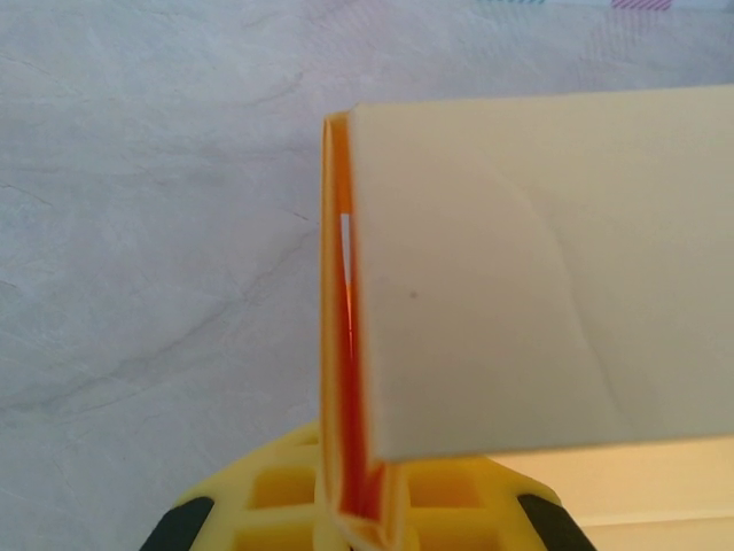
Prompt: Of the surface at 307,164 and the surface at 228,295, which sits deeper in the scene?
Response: surface at 307,164

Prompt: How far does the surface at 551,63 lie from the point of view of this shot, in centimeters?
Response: 43.1

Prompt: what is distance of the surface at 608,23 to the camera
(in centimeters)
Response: 49.0

